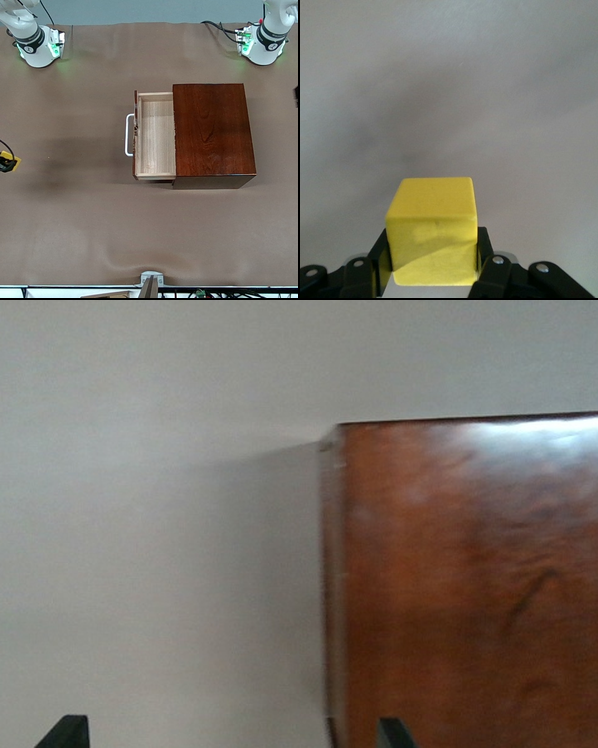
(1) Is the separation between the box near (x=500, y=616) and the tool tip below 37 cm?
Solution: Yes
